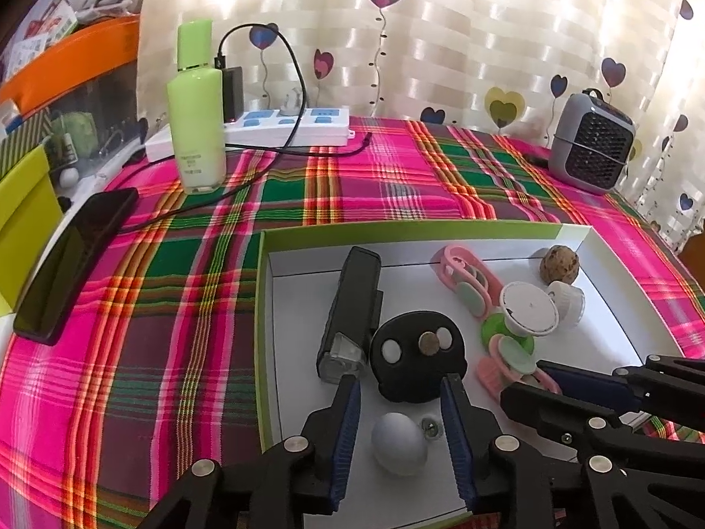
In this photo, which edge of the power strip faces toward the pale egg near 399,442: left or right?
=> right
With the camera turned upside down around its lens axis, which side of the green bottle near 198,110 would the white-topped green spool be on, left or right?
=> left
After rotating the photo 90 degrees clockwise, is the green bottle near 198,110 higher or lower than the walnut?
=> higher
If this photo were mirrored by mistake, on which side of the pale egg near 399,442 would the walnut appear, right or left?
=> left
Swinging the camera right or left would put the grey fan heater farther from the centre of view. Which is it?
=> left
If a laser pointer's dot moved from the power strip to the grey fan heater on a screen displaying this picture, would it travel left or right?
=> right
